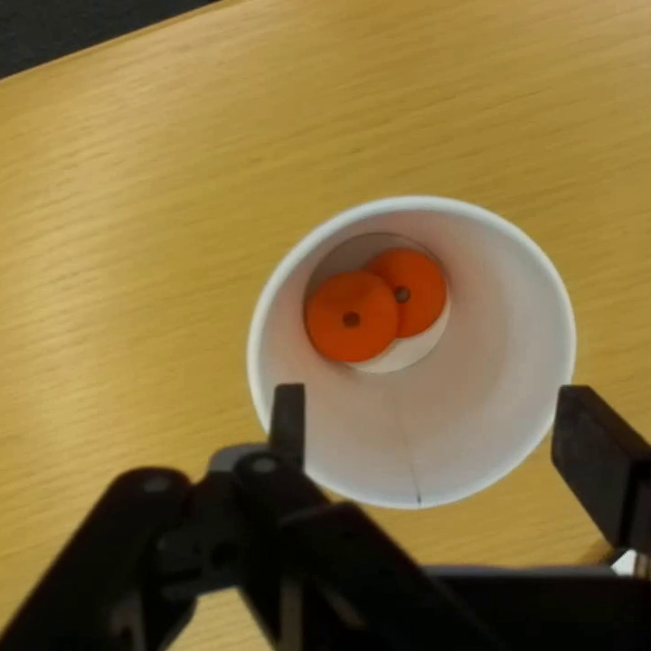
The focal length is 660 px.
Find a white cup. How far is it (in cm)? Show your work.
Pixel: (531, 361)
Edges: (304, 238), (522, 461)
Span in the image = sqrt((522 - 304)^2 + (461 - 238)^2) = 312 px
Physical span ≈ 8.7 cm
Depth = focal length * physical span / span in the image = 660 * 8.7 / 312 = 18.4 cm
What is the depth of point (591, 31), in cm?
26.8
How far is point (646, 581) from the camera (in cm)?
9.5
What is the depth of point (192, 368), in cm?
29.4
